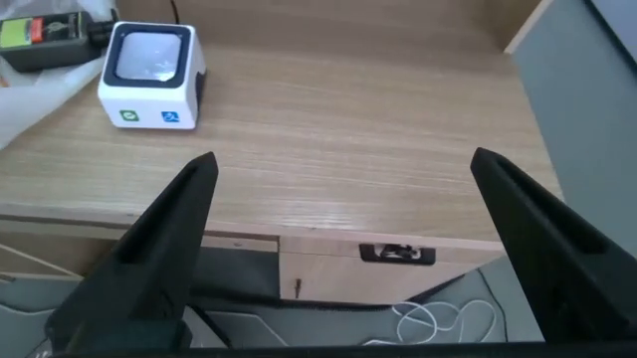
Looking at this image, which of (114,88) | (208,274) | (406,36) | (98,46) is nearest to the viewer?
(114,88)

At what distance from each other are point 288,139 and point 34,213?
11.27 inches

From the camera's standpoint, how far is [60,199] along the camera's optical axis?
0.333 metres

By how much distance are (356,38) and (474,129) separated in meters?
0.228

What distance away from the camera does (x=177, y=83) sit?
13.97 inches

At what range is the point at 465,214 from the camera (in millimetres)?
385

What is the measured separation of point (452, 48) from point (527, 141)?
0.629 feet

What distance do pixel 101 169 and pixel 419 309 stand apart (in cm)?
96.3

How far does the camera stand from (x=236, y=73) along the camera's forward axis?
1.463 feet

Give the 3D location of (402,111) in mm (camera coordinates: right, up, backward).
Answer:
(116, 92, -448)

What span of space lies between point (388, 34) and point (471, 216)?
12.60 inches

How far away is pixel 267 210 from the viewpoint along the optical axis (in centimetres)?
35.5

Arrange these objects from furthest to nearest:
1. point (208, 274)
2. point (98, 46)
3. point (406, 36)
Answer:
point (208, 274) > point (406, 36) > point (98, 46)

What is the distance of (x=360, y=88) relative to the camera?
0.460 meters

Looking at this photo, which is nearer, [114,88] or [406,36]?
[114,88]

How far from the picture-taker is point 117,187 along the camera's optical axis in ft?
1.137

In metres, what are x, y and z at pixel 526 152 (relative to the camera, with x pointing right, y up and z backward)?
(0.285, 0.035, -0.443)

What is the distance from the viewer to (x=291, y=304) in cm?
97.8

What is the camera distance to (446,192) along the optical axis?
396 millimetres

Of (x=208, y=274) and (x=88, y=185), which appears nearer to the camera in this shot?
(x=88, y=185)

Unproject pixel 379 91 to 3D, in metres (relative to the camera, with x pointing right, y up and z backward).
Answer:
(0.087, 0.123, -0.461)

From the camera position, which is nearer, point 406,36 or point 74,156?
point 74,156

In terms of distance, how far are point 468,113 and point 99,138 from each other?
48.0cm
